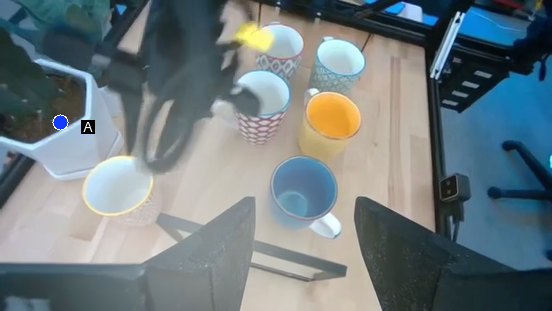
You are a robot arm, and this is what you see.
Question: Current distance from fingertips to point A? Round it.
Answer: Something like 16 in.

